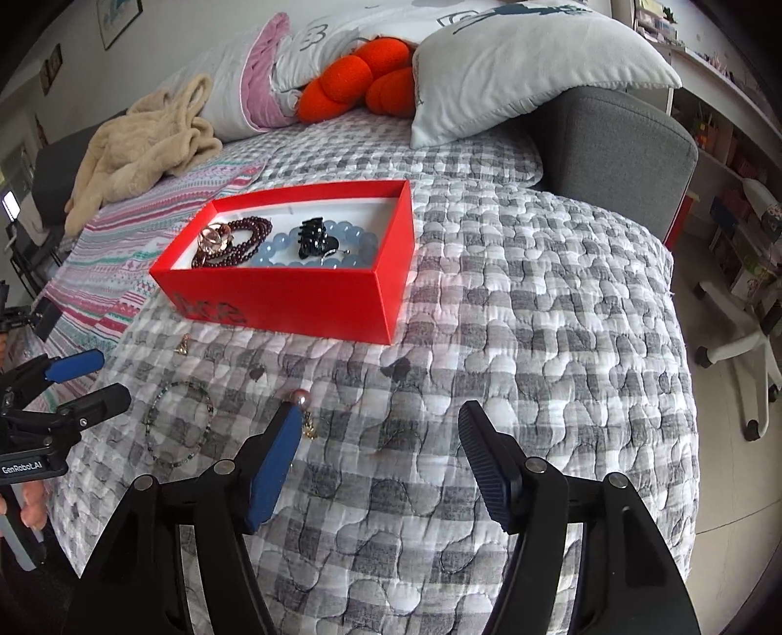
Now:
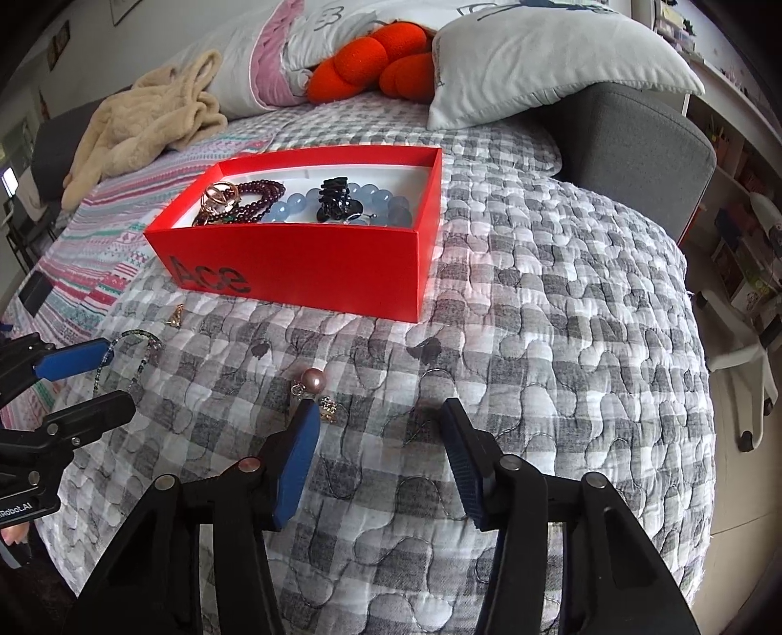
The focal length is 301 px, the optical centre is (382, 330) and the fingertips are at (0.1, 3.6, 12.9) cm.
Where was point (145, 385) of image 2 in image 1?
[158, 406]
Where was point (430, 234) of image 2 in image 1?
[405, 260]
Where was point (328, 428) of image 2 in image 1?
[313, 439]
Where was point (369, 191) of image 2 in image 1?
[343, 228]
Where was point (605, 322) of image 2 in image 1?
[572, 332]
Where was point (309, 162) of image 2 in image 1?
[293, 199]
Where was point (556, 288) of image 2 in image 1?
[523, 304]
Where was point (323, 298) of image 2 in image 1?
[309, 326]
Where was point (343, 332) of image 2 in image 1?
[326, 356]
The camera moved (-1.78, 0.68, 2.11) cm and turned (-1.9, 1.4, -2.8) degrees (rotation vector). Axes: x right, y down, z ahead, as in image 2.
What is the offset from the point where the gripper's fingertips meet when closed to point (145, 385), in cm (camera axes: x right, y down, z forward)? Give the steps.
Same point in image 1: (158, 406)
Lens distortion: too large to triangulate
Estimated depth ≈ 14.1 cm
Right of the camera ≈ -14.7 cm
Down from the camera ≈ 3.4 cm
Offset = (right, down, depth) − fingertips = (-14.7, 3.4, 14.1) − (0.1, 3.6, 12.9) = (-14.8, -0.2, 1.2) cm
Between the fingers? no
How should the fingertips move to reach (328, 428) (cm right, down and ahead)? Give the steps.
Same point in image 1: (313, 439)
Lens distortion: too large to triangulate
Estimated depth ≈ 12.5 cm
Right of the camera ≈ -2.3 cm
Down from the camera ≈ 4.3 cm
Offset = (right, down, depth) − fingertips = (-2.3, 4.3, 12.5) − (0.1, 3.6, 12.9) = (-2.4, 0.7, -0.4) cm
Between the fingers? maybe
